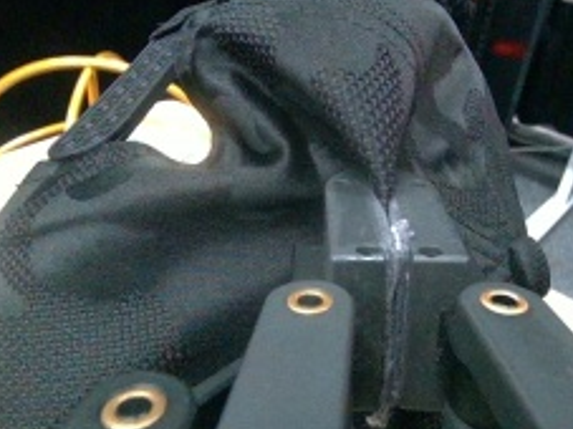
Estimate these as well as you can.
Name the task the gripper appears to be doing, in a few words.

Gripping dark fabric

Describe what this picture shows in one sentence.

A black gripper with brass-coloured rings on its parts is up against a dark, textured fabric item with a strap, with yellow cables in the background.

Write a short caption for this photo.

Gripper holding a dark fabric item

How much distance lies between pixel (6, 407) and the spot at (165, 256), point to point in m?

roughly 0.039 meters

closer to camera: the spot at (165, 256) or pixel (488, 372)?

pixel (488, 372)

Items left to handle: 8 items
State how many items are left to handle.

8 items

